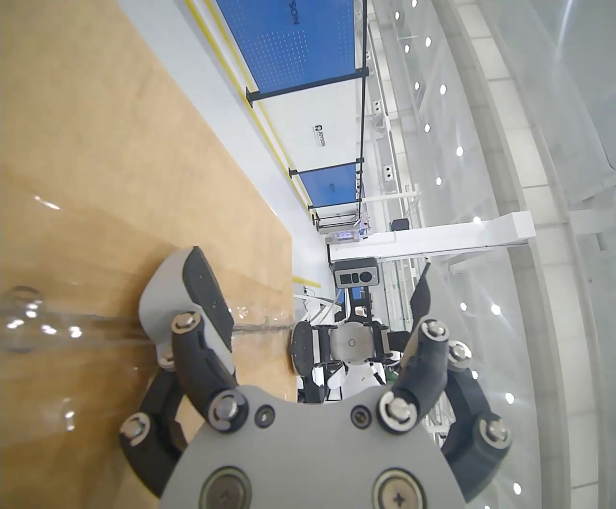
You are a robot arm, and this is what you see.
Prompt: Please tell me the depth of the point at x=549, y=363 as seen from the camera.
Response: 4.71 m

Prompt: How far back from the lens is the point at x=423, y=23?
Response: 6.59 m

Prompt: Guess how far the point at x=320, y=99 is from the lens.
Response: 2.21 m

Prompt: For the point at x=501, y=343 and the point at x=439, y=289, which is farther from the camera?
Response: the point at x=501, y=343

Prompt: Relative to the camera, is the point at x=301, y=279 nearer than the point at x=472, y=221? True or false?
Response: true

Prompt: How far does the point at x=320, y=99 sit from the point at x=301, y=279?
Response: 2.38 m

